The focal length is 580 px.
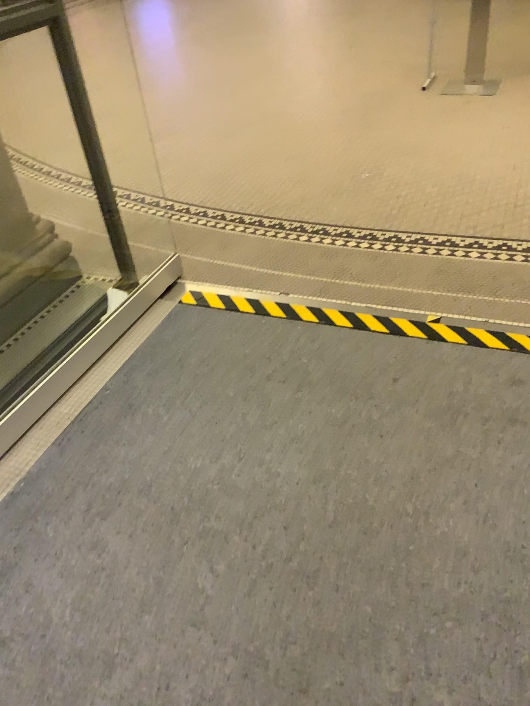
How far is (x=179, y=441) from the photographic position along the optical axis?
1.92 metres

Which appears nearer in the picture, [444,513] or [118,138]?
[444,513]

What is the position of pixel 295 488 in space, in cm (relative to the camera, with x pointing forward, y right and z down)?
(172, 9, 42)

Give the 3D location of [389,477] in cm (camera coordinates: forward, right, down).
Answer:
(172, 37, 39)

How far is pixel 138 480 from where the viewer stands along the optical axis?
5.92 feet

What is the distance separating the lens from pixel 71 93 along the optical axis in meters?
2.35

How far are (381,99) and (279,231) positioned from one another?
2.44 m

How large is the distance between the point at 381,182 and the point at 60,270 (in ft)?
6.14

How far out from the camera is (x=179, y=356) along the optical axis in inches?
90.4

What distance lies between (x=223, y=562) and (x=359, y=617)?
1.23ft

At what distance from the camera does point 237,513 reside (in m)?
1.67

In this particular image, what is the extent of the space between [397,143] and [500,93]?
1357 mm

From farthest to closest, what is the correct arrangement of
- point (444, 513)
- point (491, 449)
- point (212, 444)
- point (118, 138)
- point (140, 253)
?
point (118, 138), point (140, 253), point (212, 444), point (491, 449), point (444, 513)

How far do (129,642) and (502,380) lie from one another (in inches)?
55.0

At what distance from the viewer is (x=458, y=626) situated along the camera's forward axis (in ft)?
4.43

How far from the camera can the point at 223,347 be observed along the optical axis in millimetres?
2311

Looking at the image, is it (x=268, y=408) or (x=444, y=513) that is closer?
(x=444, y=513)

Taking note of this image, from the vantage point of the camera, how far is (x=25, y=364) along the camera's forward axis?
7.88 ft

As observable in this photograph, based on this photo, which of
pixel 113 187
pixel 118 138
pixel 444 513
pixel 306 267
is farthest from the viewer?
pixel 118 138

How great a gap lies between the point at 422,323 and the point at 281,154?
2132 mm

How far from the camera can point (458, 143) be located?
3.79 m

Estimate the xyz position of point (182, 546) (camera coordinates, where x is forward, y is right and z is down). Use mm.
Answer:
(1598, -223, 549)

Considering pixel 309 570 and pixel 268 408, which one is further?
pixel 268 408
